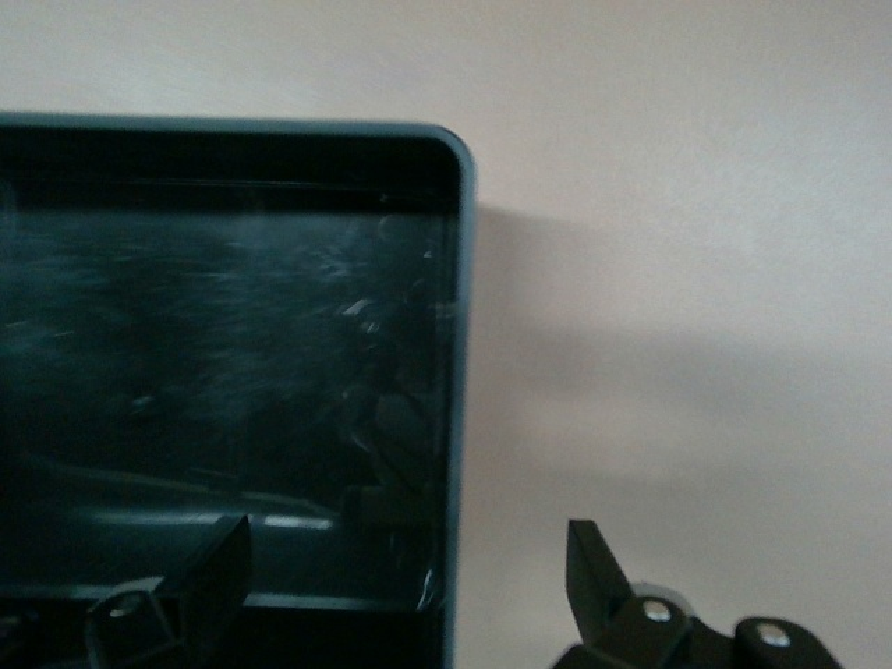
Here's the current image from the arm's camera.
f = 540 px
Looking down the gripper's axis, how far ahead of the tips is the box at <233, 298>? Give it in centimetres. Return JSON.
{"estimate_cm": 11.0}
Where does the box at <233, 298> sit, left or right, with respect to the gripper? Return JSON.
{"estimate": "left"}
